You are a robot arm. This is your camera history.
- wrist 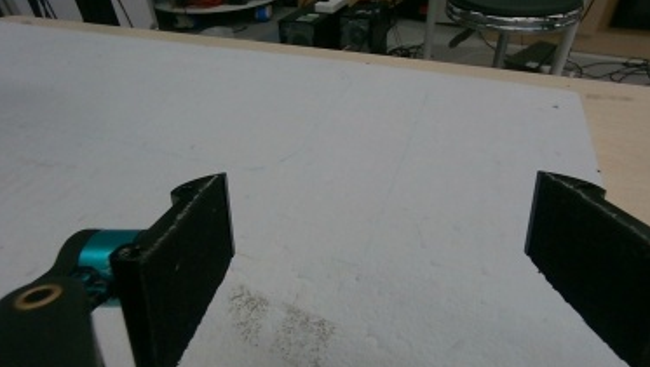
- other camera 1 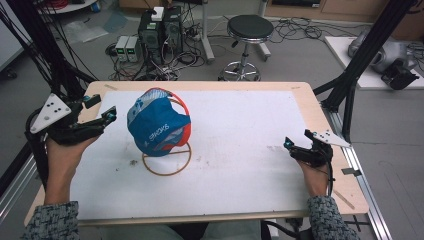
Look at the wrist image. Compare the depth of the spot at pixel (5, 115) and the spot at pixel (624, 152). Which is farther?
the spot at pixel (5, 115)

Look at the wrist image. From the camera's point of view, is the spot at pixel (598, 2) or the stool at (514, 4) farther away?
the spot at pixel (598, 2)

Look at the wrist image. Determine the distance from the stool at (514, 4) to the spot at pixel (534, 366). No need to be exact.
0.92 meters

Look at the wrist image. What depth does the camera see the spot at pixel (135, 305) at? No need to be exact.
0.07 meters

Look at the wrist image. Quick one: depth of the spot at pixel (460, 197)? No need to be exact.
0.22 meters

